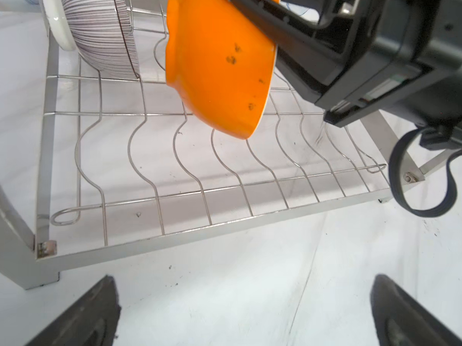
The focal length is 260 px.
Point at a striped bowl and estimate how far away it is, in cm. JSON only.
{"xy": [96, 12], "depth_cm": 19.9}
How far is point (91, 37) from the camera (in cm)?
20.9
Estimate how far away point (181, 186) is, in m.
0.264
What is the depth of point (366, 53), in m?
0.092
